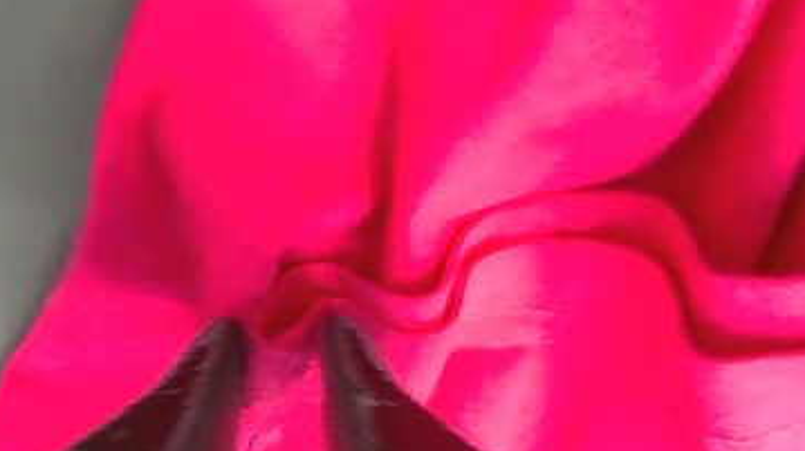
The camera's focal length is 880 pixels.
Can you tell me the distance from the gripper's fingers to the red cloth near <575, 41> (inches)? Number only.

2.6

